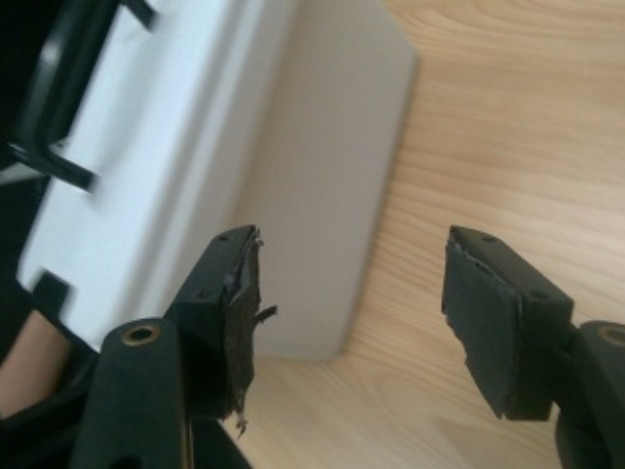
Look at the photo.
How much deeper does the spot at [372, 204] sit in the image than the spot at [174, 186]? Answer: About 8.9 cm
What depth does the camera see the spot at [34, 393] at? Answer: About 46.7 cm
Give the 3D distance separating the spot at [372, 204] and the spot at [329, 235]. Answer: About 4.2 cm
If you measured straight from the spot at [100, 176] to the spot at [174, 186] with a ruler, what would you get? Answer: About 7.4 cm
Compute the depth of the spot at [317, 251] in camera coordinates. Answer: About 23.1 cm
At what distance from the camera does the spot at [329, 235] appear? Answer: About 23.7 cm
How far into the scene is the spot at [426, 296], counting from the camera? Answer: About 23.4 cm
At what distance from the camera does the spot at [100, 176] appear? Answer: About 22.1 cm
